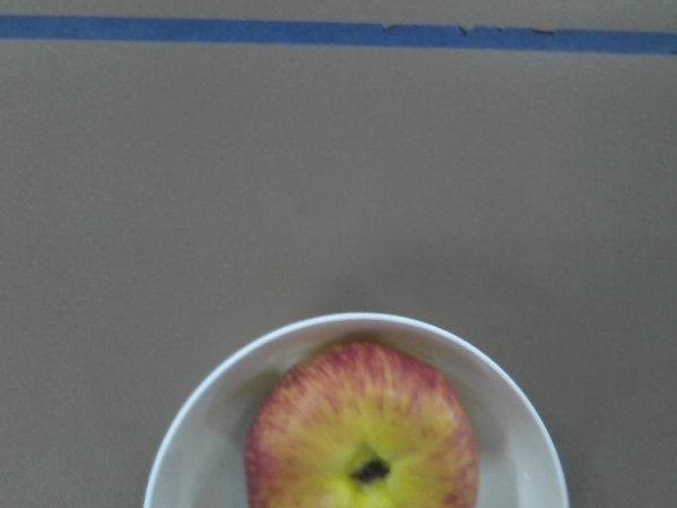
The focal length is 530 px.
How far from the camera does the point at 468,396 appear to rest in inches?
6.80

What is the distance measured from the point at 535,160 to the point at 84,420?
0.645ft

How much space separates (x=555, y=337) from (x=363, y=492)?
3.81 inches

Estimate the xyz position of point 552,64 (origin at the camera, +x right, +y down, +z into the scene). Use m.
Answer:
(0.086, -0.076, 0.211)

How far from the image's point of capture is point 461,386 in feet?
0.564

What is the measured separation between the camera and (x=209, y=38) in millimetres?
208

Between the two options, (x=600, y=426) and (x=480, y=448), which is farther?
(x=600, y=426)

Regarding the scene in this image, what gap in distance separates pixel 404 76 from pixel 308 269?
0.085m

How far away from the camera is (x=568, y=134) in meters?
0.209

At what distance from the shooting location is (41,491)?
0.191 metres

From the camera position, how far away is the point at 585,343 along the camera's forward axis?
20.1 centimetres

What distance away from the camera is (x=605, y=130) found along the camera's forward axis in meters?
0.209

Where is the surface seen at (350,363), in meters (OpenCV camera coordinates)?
(0.004, 0.034, 0.161)

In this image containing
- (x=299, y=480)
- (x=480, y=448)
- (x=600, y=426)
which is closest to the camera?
(x=299, y=480)

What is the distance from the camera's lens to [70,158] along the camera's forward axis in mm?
202

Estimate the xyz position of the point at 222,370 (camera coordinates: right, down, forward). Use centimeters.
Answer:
(-3.4, 3.5, 15.7)

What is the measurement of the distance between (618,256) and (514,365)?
5.9 cm

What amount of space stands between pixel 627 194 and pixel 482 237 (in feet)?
0.199

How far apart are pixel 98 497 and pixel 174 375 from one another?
0.051 m

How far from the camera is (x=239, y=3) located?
209 mm

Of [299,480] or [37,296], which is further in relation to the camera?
[37,296]

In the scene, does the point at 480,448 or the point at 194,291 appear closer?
the point at 480,448

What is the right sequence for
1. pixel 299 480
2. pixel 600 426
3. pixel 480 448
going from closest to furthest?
1. pixel 299 480
2. pixel 480 448
3. pixel 600 426
